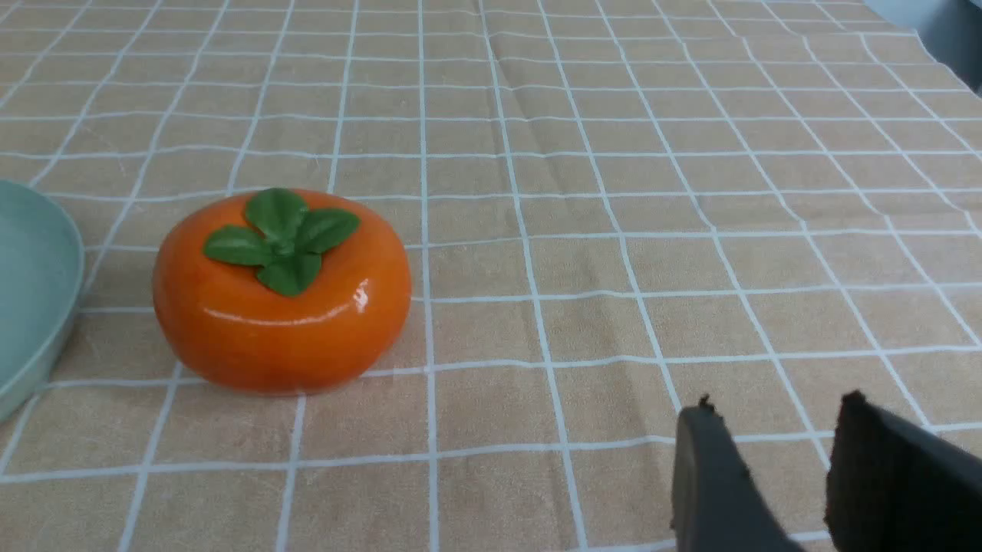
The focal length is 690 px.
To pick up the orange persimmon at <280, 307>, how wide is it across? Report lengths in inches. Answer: 3.4 inches.
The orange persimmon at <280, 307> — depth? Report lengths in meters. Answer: 0.228 meters.
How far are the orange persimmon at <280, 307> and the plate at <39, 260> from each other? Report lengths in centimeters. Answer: 14.9 centimeters.
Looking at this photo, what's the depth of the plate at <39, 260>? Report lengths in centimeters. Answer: 30.2 centimeters.
